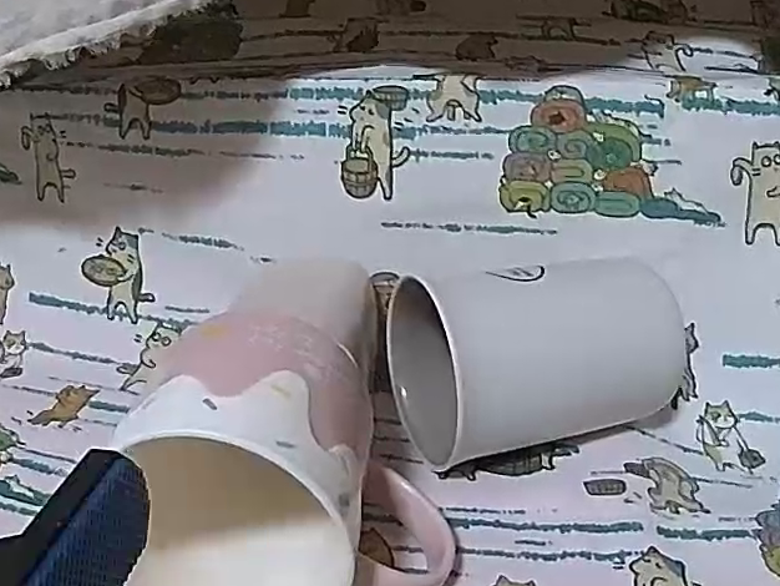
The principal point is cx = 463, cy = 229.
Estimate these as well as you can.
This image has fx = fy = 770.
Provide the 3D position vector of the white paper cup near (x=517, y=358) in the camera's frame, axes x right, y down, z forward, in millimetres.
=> (19, 47, 287)
